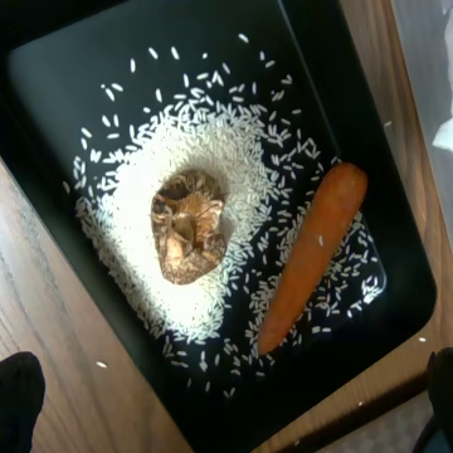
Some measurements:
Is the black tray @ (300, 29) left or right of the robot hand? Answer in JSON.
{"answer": "right"}
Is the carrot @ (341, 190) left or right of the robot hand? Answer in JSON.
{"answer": "right"}
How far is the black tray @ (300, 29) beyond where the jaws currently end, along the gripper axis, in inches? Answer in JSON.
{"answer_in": 8.0}
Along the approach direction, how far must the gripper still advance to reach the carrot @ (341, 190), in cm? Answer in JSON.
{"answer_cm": 16.5}
